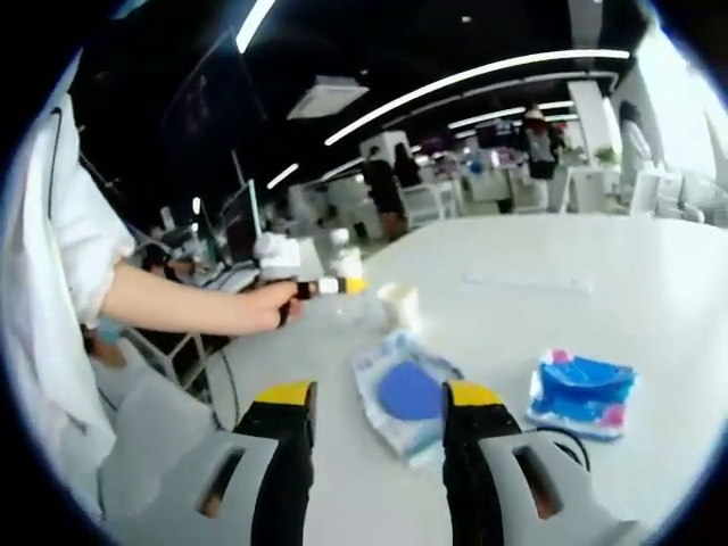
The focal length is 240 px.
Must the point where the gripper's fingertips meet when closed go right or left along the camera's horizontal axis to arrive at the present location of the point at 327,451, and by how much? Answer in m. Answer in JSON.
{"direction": "left", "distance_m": 0.070}

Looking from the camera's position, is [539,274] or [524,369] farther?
[539,274]

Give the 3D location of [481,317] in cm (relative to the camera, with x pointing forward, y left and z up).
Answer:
(38.7, -18.5, -7.1)

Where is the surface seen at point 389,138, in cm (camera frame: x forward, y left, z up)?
(381.7, -25.4, 250.5)

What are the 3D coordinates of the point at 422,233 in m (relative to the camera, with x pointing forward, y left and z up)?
(1.032, -0.207, 0.191)

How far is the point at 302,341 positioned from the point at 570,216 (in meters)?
1.005

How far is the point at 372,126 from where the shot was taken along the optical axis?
4.102 metres

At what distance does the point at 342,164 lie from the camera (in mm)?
4389

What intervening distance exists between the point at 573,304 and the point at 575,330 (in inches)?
2.87

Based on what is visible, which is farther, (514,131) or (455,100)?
(455,100)

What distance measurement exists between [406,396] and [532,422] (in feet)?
0.524

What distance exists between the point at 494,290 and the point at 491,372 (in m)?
0.219

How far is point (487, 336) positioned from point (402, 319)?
143 mm

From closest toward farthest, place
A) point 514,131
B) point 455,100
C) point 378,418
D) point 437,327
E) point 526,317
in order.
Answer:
point 378,418
point 526,317
point 437,327
point 514,131
point 455,100

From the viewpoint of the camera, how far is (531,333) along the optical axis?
303 mm

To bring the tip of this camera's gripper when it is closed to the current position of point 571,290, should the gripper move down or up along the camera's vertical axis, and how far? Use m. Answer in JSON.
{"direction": "up", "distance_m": 0.030}

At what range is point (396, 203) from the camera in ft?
11.052

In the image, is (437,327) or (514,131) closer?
(437,327)

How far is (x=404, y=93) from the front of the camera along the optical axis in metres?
3.310

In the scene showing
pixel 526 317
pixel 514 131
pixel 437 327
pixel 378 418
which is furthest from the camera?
pixel 514 131

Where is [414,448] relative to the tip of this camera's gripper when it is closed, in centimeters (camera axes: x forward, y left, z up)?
(6.9, -2.8, -11.8)

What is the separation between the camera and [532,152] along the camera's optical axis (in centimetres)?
183.2

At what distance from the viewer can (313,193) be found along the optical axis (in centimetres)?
453.4

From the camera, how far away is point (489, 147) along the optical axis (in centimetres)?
278.7

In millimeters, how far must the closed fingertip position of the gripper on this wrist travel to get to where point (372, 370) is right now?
236

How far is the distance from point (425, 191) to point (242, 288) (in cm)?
252.1

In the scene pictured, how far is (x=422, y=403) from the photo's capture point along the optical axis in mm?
257
